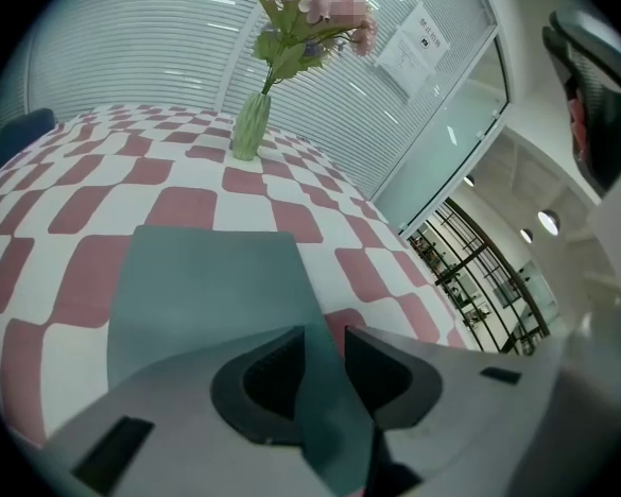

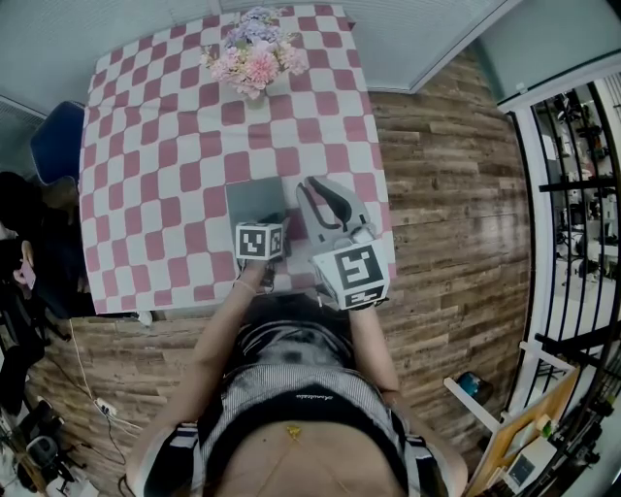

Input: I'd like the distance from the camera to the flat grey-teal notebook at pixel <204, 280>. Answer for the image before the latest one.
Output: 4.5 inches.
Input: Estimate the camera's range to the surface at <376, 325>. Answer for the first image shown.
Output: 6.1 inches.
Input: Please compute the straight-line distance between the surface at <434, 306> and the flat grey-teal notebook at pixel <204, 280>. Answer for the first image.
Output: 13.1 inches.
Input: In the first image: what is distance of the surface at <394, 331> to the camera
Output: 6.2 inches.
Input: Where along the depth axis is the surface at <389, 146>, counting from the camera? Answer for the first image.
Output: 32.9 inches.
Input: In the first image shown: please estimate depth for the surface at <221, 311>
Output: 4.3 inches.
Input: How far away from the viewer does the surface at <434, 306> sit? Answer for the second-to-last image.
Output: 8.9 inches.
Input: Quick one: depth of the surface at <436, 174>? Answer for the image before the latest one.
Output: 48.2 inches.
